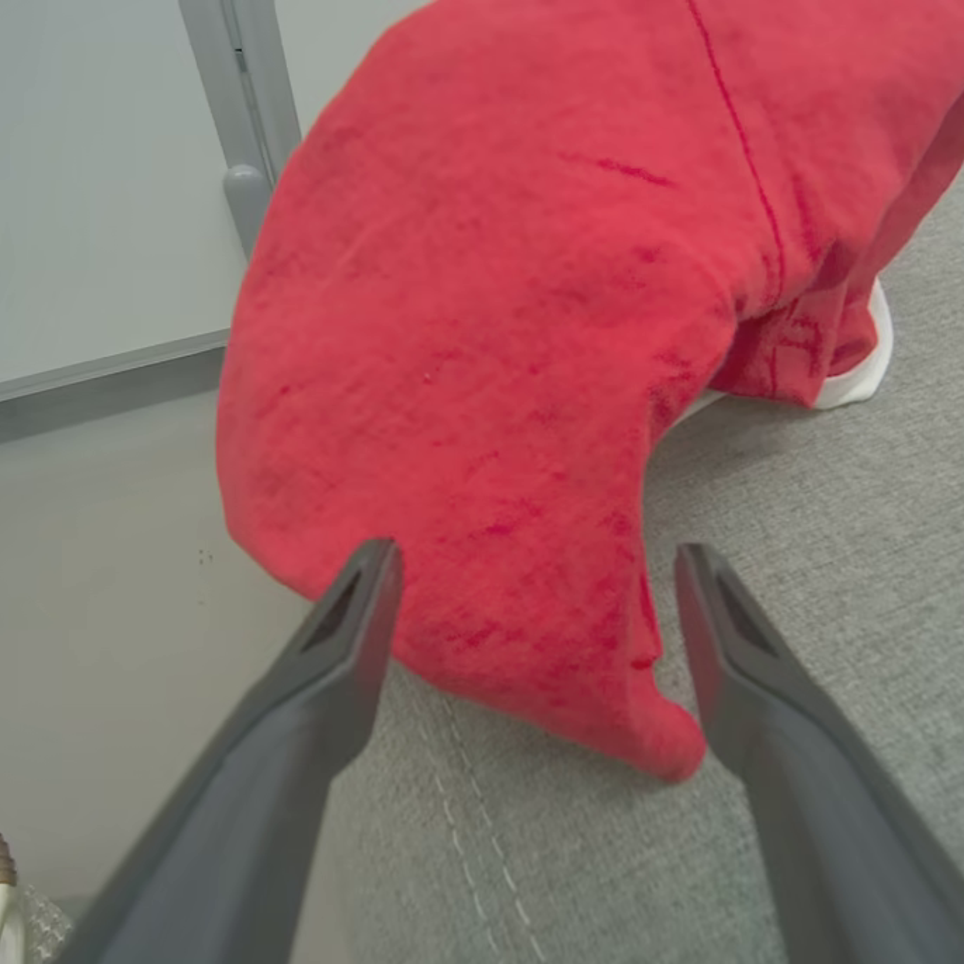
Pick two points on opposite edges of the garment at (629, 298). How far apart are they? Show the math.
Actual size ≈ 14.4 cm
Endpoints: (297, 151), (851, 397)
Apparent size = √((851 - 297)² + (397 - 151)²) = 606 px
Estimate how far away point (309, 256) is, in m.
0.15
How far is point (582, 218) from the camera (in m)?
0.11
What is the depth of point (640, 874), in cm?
12.1
